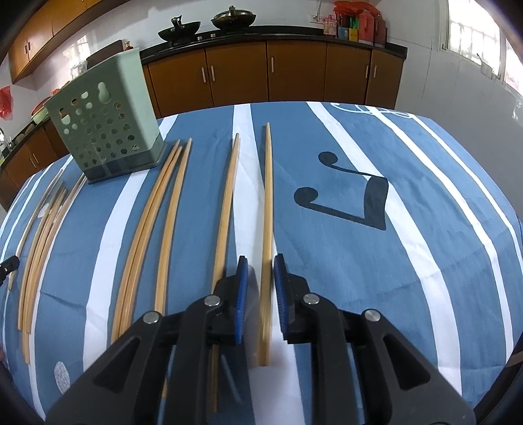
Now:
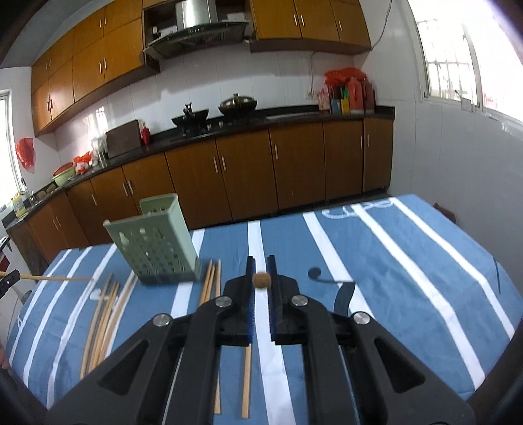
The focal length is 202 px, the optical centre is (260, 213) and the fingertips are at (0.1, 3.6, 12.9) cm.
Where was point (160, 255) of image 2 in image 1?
[107, 130]
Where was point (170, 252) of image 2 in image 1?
[119, 122]
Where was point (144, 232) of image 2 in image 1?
[86, 96]
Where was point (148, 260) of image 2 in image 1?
[93, 142]
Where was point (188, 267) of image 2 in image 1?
[143, 145]
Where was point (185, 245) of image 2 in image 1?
[141, 110]
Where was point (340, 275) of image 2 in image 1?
[365, 168]
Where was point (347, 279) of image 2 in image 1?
[376, 173]
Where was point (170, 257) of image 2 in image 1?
[119, 130]
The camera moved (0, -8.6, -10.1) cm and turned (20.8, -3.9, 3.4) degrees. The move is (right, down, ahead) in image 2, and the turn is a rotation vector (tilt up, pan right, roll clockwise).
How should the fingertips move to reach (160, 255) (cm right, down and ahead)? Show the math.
In image 1: (107, 130)
Lens distortion: too large to triangulate
Estimated depth ≈ 29.2 cm
Right of the camera ≈ -16.2 cm
Down from the camera ≈ 6.8 cm
Offset = (right, down, depth) − fingertips = (-16.2, 6.8, 29.2) − (0.1, 3.6, 12.9) = (-16.3, 3.2, 16.3) cm
If I closed now, would that point be between the fingertips? no
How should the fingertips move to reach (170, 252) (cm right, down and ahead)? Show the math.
In image 1: (119, 122)
Lens distortion: too large to triangulate
Estimated depth ≈ 29.1 cm
Right of the camera ≈ -14.2 cm
Down from the camera ≈ 6.2 cm
Offset = (right, down, depth) − fingertips = (-14.2, 6.2, 29.1) − (0.1, 3.6, 12.9) = (-14.3, 2.6, 16.2) cm
If I closed now, would that point be between the fingertips? no
